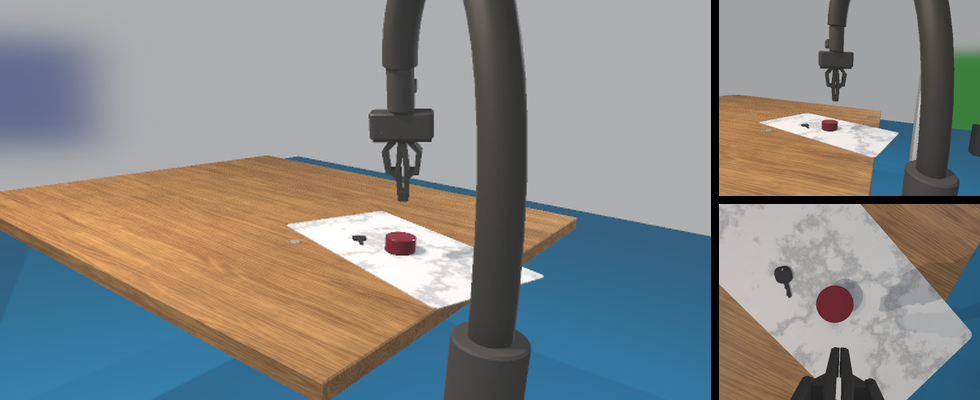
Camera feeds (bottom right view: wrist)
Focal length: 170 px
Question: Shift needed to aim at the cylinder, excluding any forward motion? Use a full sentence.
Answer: The gripper is lined up with the cylinder once it moves 0.3 inches left and 1.3 inches up.

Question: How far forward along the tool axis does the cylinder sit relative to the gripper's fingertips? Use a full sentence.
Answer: The fingertips would draw level with the cylinder after a forward move of 3.3 inches.

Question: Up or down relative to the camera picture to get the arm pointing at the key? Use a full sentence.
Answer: From the wrist cam's viewpoint, getting the tool on the key means going up.

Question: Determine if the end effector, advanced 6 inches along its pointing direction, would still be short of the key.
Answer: no

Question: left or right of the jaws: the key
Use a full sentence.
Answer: To grasp the key, the jaws have to slide left.

